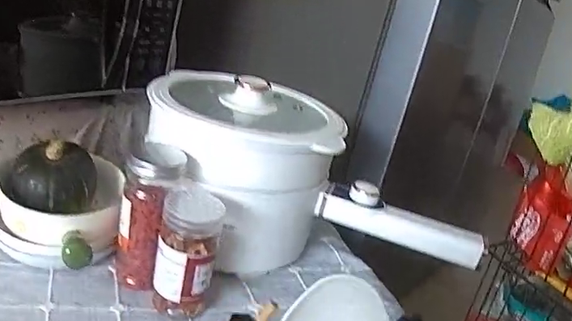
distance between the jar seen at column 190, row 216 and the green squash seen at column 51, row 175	16.8 cm
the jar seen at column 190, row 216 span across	5.4 cm
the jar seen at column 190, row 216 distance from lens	42.4 cm
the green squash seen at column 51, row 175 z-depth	45.2 cm
